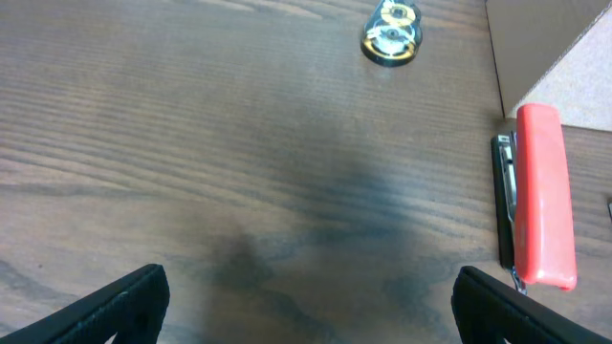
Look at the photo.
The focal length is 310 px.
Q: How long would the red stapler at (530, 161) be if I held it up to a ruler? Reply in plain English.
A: around 97 millimeters
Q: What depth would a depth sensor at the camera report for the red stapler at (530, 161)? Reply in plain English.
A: 165 millimeters.
